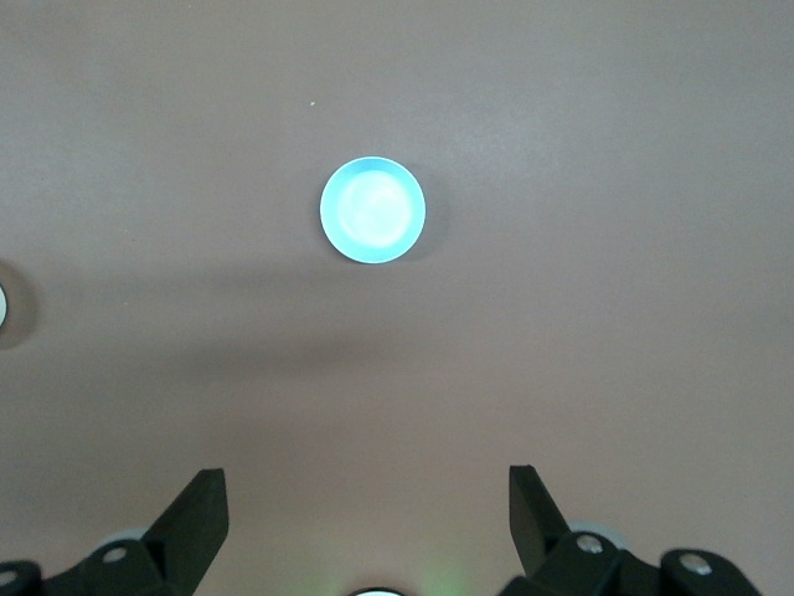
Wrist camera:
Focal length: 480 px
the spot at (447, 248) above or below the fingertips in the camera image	above
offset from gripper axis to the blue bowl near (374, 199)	left by 16 mm; up by 131 mm
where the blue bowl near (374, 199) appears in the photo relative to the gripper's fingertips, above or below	above
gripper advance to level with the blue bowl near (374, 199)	427 mm
